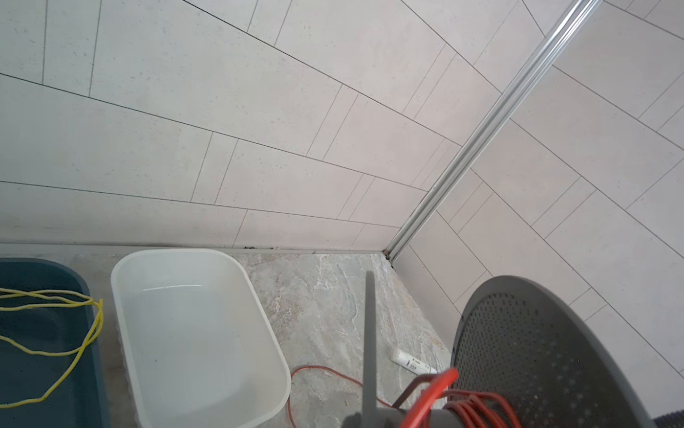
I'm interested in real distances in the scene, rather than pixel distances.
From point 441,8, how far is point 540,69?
317mm

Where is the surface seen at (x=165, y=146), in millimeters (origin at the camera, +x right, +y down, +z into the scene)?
(-237, -83, 471)

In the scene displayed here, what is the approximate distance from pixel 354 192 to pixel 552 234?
42.9 centimetres

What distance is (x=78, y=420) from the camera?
319mm

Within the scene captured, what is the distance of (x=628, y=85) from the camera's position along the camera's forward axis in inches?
23.56

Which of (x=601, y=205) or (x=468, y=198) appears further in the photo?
(x=468, y=198)

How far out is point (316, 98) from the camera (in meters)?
0.53

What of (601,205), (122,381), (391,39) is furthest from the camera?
(601,205)

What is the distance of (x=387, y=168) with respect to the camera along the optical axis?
0.72 metres

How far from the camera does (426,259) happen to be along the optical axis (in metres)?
0.87

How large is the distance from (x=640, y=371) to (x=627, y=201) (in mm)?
287

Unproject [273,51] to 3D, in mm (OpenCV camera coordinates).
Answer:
(-89, -196, 457)

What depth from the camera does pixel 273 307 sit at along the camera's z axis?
559mm

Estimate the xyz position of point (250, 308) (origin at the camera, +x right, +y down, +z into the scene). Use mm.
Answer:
(-129, 128, 469)

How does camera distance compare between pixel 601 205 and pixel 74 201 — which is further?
pixel 601 205

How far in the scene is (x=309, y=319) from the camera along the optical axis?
22.82 inches

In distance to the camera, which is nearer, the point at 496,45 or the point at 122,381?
the point at 122,381

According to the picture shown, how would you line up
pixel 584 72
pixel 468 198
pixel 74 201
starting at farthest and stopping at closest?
pixel 468 198
pixel 584 72
pixel 74 201

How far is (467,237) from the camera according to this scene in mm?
792

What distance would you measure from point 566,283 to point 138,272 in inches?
29.47

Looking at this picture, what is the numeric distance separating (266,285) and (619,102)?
734mm

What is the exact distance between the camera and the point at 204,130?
0.48 m

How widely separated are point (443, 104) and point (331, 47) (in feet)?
0.94
